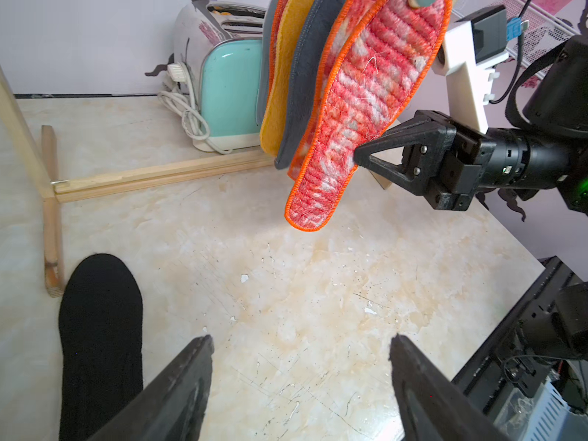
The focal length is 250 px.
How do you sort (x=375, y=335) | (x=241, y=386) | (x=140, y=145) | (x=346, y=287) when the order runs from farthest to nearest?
(x=140, y=145) > (x=346, y=287) > (x=375, y=335) > (x=241, y=386)

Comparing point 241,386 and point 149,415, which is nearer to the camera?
point 149,415

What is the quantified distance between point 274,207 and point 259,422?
293mm

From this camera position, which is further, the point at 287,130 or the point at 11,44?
the point at 11,44

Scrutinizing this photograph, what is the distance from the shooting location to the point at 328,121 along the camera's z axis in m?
0.22

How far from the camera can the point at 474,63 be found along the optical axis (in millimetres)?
189

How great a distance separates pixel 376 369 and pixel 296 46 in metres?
0.39

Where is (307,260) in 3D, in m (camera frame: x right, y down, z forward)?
(0.022, 0.061, 0.417)

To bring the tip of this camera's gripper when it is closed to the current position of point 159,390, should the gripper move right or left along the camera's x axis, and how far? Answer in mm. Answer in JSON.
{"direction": "left", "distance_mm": 40}

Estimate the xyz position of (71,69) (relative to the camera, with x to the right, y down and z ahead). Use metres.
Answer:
(-0.425, -0.271, 0.465)

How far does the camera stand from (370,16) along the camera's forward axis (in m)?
0.18

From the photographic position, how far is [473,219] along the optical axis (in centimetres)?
61.9

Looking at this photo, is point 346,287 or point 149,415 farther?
point 346,287

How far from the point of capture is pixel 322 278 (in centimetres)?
40.7

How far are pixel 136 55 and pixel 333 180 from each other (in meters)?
0.52

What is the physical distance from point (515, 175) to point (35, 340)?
0.51 m

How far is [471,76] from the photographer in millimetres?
193

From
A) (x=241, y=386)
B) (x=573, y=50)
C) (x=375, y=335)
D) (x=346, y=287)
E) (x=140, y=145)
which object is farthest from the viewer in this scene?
(x=140, y=145)

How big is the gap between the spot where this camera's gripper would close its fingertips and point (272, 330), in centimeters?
26.3

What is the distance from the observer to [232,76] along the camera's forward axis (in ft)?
1.28

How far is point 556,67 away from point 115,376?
0.50 metres

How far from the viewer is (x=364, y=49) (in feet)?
0.64

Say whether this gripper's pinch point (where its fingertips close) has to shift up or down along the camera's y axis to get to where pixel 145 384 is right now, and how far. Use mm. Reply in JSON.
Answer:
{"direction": "down", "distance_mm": 119}

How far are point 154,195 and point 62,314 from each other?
184 millimetres

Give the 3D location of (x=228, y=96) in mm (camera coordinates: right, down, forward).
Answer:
(-111, -198, 413)

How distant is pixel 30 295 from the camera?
288 mm

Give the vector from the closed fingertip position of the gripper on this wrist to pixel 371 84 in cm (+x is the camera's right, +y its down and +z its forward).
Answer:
(6.5, -15.6, 11.0)
